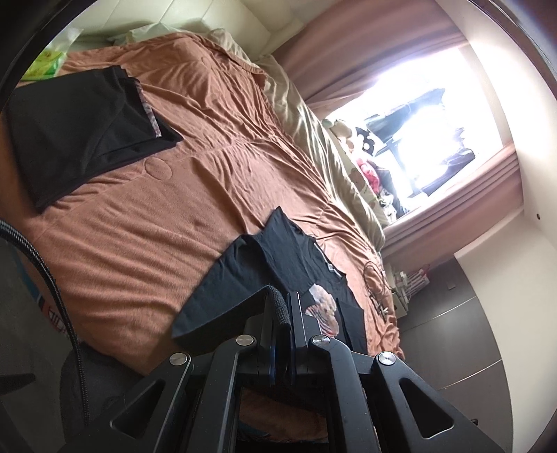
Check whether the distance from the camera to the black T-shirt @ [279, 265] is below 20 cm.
no
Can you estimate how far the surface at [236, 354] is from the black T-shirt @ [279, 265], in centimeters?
Just about 38.9 cm.
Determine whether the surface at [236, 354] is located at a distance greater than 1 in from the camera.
yes
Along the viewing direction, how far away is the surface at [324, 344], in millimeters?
Depth: 73 mm.
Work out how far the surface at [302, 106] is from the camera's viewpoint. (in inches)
Estimated at 44.1 in.
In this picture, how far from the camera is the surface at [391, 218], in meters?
The surface at [391, 218] sits about 1.992 m away.
